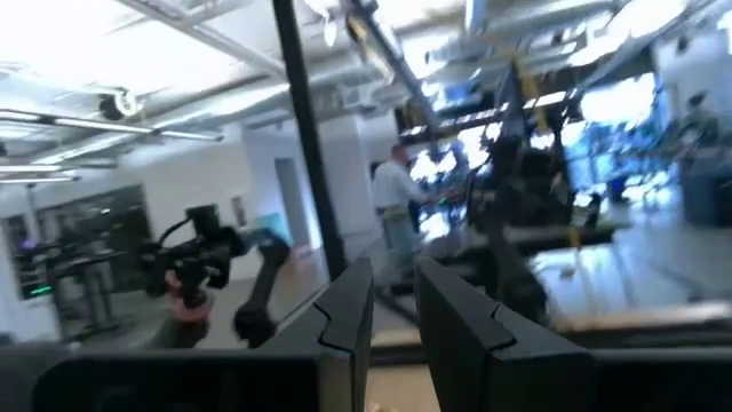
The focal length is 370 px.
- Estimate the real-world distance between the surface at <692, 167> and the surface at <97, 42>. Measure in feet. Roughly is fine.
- 20 ft
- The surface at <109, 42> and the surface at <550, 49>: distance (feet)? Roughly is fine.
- 16 ft
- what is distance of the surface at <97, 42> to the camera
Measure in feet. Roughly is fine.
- 10 ft
